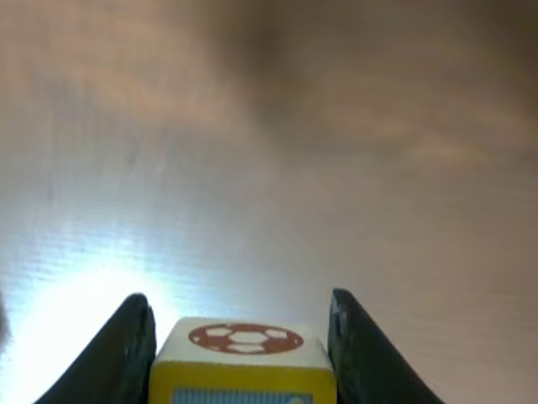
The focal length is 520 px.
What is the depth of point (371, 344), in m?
0.072
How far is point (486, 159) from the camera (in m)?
0.222
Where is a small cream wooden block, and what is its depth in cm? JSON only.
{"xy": [244, 384], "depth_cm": 7.4}
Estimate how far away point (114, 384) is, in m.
0.067
